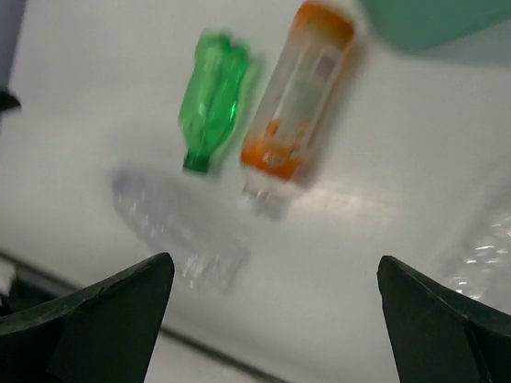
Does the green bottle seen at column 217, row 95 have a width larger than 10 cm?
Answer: no
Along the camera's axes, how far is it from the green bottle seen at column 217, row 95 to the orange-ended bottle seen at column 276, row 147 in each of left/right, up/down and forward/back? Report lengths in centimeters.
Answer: 6.8 right; 7.0 down; 5.8 back
